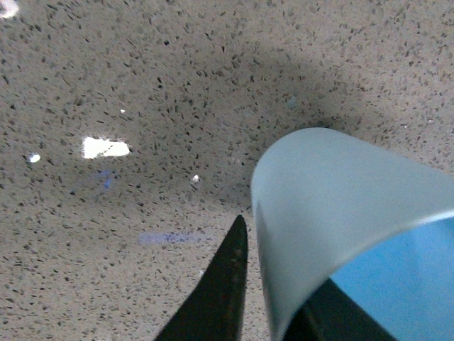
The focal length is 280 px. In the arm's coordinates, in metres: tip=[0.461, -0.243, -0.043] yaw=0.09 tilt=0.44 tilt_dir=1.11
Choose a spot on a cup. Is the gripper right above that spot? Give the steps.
Cup: at (333, 219)
Where the gripper would land: (220, 201)
Gap right in the image ≈ 0.008 m
Gap up in the image ≈ 0.015 m (measured in the arm's xy plane; from this camera angle, the point appears below the landing spot)
Image right, in the arm's axes = (cos(yaw), sin(yaw)) = (cos(0.09), sin(0.09)) = (0.996, 0.090)
Image up, in the arm's axes = (-sin(yaw), cos(yaw)) = (-0.090, 0.996)
Move = gap right × image right + gap up × image up = 0.008 × (0.996, 0.090) + 0.015 × (-0.090, 0.996) = (0.007, 0.016) m
New position = tip + move = (0.461, -0.243) + (0.007, 0.016) = (0.468, -0.227) m
Distance to move = √(0.007² + 0.016²) = 0.017 m
Lined up (within 0.02 m)? 0.017 < 0.02, so yes
